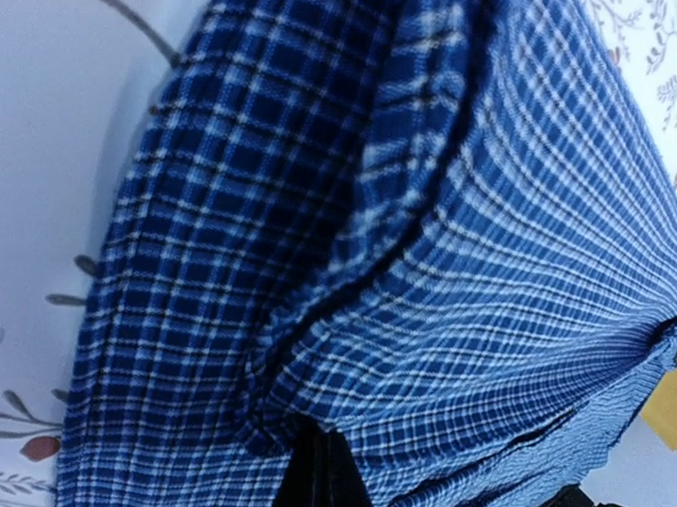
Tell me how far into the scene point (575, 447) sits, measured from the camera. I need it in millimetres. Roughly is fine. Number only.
292
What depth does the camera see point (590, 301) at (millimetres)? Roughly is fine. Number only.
151
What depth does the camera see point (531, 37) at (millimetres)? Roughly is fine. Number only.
67
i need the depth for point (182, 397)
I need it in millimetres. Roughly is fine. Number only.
77
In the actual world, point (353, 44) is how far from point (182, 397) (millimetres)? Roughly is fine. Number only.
72
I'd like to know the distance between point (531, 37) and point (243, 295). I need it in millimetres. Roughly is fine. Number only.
73
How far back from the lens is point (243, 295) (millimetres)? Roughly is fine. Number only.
72
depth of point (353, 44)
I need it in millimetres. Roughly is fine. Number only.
58
